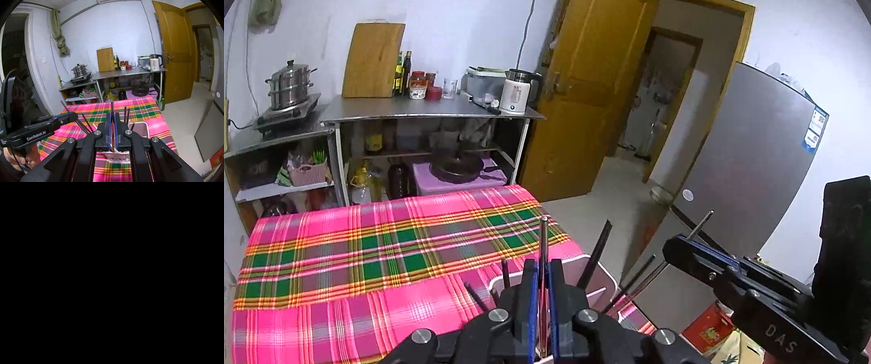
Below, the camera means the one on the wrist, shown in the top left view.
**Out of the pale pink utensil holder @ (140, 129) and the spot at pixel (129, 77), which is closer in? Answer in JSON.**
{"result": "pale pink utensil holder @ (140, 129)"}

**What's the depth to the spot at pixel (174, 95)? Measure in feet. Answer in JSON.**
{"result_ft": 4.5}

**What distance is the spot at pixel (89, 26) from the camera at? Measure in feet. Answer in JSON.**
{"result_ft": 4.1}

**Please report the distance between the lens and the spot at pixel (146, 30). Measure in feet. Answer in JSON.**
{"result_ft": 3.9}

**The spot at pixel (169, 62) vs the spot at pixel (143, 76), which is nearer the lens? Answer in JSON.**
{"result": "spot at pixel (169, 62)"}

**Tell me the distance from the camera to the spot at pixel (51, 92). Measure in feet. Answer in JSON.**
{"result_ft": 3.9}

